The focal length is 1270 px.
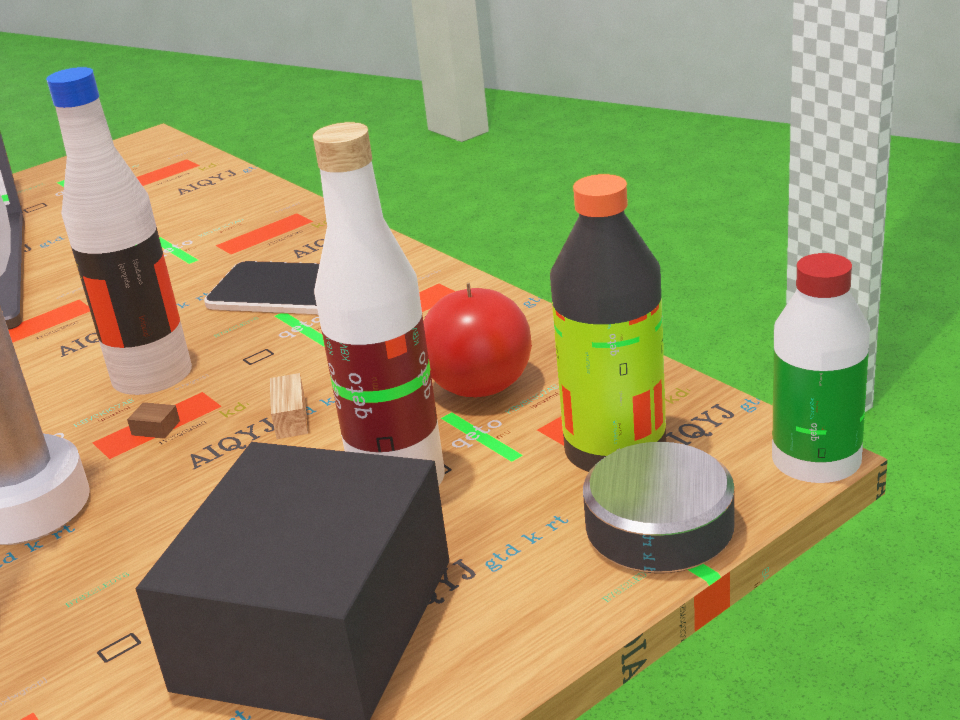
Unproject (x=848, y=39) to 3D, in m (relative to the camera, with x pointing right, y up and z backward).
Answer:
(0.533, 0.464, -1.840)

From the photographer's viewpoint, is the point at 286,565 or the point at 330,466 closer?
the point at 286,565

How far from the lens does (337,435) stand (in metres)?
0.856

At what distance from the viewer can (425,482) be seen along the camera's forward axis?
68.3 cm

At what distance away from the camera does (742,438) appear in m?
0.805

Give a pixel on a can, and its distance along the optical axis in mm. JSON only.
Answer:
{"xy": [659, 507], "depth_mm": 698}

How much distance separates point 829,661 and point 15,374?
121.7 cm

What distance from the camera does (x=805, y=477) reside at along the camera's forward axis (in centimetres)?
76.0

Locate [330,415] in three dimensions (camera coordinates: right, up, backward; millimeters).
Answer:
(-103, -38, -878)

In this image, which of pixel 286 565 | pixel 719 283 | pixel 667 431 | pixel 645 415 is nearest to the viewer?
pixel 286 565

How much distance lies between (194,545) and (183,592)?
3.6 centimetres

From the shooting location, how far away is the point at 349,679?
613mm

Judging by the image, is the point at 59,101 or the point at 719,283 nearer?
the point at 59,101

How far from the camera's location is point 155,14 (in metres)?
4.369

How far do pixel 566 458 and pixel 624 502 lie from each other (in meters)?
0.106

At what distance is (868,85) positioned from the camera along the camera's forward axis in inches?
72.63

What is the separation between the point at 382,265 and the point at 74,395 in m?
0.342

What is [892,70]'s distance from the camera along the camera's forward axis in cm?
183.2

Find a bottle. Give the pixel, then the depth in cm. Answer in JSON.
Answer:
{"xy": [820, 374], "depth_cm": 72.0}
